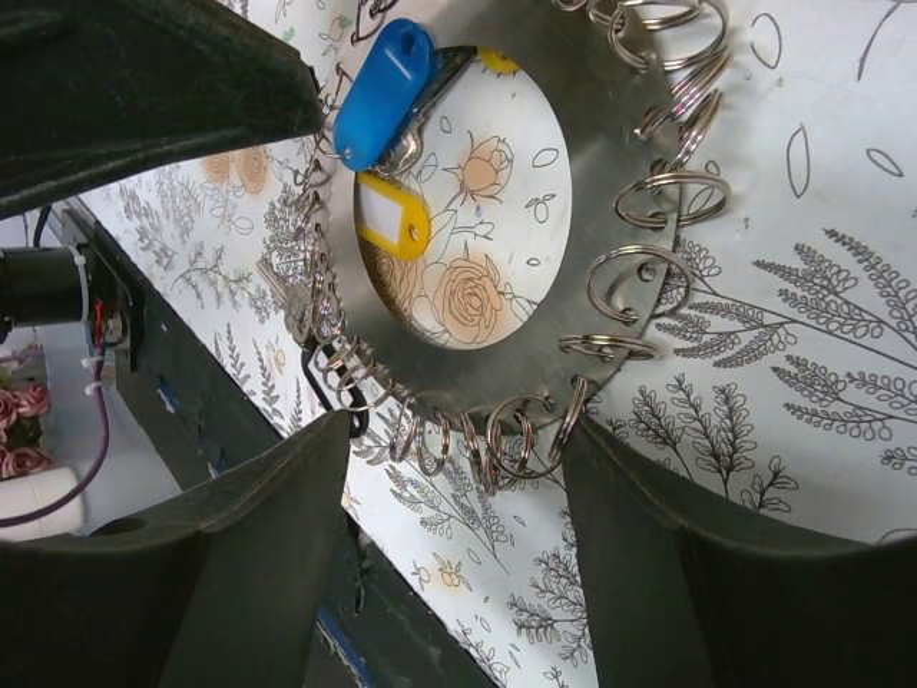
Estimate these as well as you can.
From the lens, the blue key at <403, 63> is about 16.2 cm away.
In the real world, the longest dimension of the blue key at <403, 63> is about 4.8 cm.
